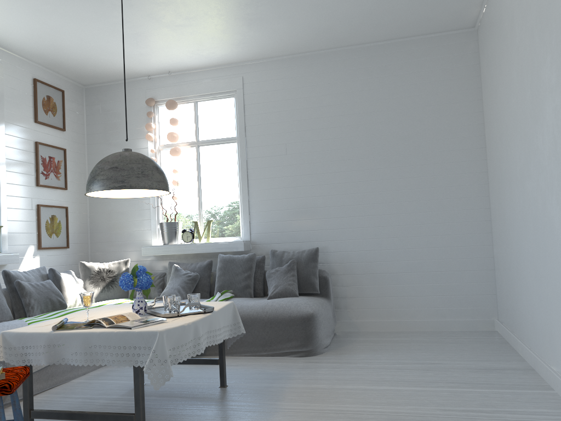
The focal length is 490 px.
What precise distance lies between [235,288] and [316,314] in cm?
126

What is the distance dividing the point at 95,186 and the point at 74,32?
3114 millimetres

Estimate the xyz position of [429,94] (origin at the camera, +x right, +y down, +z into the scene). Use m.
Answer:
(1.86, -1.57, 6.09)

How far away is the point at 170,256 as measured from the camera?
689 cm

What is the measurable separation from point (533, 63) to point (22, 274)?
5331 millimetres

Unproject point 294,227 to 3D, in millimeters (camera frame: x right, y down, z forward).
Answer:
(186, 105, 6457)

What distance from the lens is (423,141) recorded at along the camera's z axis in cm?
608

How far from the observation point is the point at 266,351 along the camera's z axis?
504cm

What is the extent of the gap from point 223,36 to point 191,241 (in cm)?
265

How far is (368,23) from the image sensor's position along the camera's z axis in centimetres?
569

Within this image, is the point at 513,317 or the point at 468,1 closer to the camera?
the point at 513,317

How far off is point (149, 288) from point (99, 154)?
441 centimetres

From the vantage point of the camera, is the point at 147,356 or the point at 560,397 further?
the point at 560,397

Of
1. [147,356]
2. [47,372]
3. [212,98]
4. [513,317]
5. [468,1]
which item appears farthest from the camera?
[212,98]

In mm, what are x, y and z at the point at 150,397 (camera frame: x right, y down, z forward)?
(-1041, 1422, 3885)

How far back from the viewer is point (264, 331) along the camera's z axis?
5.07m

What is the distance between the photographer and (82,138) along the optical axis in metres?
7.22

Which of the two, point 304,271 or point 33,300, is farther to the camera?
point 304,271

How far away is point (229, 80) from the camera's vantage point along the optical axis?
6.74m

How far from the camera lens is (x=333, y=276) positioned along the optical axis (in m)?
6.31

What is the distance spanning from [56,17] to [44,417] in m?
4.11

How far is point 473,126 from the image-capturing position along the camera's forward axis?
5.95 m

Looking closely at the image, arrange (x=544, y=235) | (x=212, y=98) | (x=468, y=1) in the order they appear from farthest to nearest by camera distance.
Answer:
(x=212, y=98)
(x=468, y=1)
(x=544, y=235)
